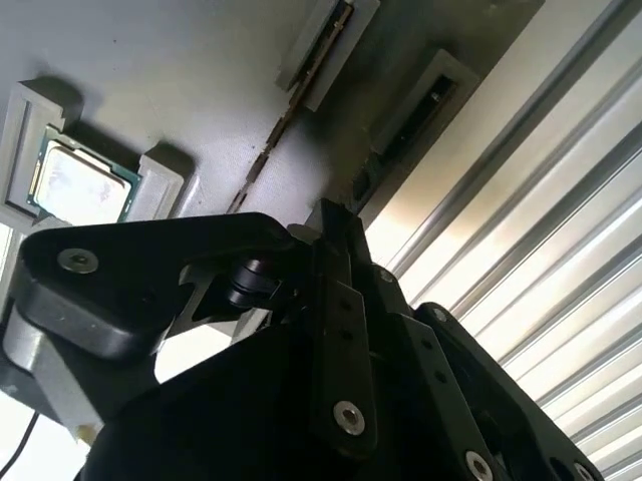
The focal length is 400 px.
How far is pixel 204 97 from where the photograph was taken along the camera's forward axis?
14.2 cm

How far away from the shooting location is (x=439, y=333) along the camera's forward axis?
10.6 cm

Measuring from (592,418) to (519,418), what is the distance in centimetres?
18.8

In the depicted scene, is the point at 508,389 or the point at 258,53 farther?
the point at 258,53

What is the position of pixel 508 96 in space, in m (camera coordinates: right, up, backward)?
(0.068, 0.052, -0.143)

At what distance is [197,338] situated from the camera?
0.208 m

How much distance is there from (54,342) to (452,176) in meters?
0.141

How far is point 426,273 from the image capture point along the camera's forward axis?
18.2cm

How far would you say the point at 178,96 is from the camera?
14.2cm

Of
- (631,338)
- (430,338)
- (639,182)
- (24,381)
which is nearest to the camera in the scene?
(24,381)

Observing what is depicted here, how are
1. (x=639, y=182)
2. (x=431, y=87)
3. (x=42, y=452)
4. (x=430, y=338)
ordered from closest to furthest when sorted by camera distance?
(x=430, y=338), (x=431, y=87), (x=639, y=182), (x=42, y=452)

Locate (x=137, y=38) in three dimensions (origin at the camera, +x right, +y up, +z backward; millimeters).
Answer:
(-62, 69, -134)

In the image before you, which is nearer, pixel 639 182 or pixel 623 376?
pixel 639 182

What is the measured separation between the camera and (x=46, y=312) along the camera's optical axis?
67mm

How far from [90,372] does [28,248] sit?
0.025m

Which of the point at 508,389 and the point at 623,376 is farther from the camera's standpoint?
the point at 623,376

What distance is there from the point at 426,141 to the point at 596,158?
0.233 ft

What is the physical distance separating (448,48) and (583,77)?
52 millimetres

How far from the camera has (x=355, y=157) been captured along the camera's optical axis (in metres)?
0.149

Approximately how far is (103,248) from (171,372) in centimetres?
16.3

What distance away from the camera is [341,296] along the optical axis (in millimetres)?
94

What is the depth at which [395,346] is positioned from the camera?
0.091 metres

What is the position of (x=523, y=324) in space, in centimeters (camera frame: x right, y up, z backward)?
(10.0, -4.2, -19.4)
